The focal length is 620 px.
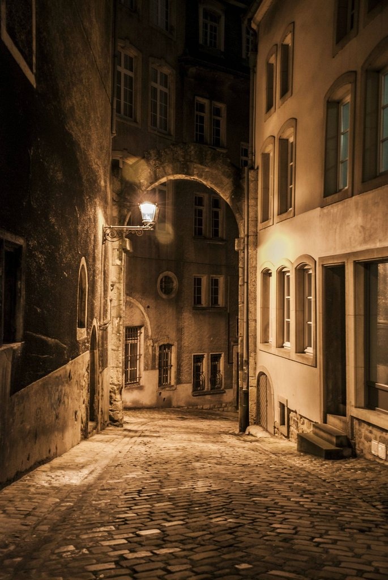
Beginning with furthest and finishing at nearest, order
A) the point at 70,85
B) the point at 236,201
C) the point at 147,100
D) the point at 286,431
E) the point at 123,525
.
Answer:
1. the point at 147,100
2. the point at 236,201
3. the point at 286,431
4. the point at 70,85
5. the point at 123,525

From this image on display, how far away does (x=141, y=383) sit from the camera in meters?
23.1

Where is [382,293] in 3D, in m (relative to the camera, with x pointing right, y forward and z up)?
(2.90, 9.61, -0.05)

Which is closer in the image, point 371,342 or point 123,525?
point 123,525

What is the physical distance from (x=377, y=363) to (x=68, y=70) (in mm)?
6618

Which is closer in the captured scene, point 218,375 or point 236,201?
point 236,201

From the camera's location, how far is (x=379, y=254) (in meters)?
9.16

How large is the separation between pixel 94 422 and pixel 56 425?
4.79 meters

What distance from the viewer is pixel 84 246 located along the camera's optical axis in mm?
11289

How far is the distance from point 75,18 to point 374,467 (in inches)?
330

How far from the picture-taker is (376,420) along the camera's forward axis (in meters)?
9.26

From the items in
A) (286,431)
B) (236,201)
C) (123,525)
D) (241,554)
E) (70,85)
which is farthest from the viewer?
(236,201)

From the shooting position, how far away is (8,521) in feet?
18.4

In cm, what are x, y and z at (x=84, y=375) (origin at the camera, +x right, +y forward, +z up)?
(-204, 1161, -159)

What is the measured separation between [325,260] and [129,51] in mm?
14121

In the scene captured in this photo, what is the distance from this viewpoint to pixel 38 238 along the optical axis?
7.70 m

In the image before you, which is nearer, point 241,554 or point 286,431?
point 241,554

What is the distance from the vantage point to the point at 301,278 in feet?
43.4

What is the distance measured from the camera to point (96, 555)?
480 cm

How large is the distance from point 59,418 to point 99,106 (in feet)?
24.1

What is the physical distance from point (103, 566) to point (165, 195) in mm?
20694

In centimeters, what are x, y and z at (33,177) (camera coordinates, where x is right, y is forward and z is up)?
(-191, 740, 134)

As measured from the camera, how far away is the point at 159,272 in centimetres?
2386
